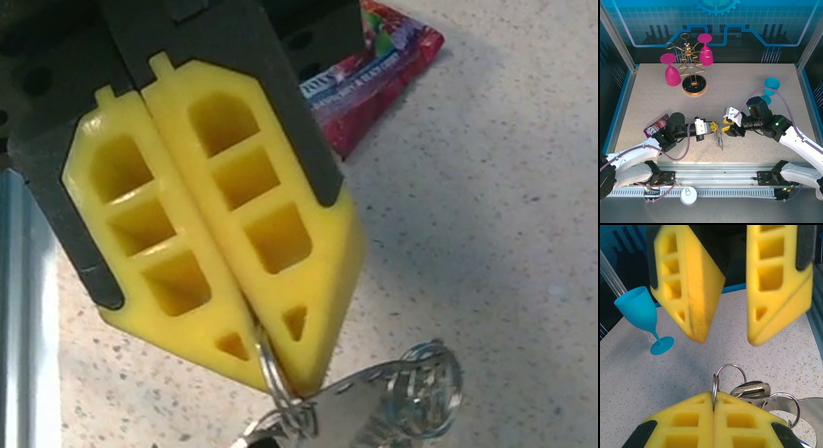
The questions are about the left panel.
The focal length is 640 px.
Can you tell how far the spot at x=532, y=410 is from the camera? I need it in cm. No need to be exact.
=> 33 centimeters
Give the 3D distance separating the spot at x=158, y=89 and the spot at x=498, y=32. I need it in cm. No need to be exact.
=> 43 centimeters
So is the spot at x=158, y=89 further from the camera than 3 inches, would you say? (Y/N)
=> Y
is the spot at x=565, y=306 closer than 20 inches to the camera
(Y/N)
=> Y
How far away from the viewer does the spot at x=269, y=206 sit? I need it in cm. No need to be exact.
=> 11 centimeters
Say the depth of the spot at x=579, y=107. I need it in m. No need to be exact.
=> 0.45 meters
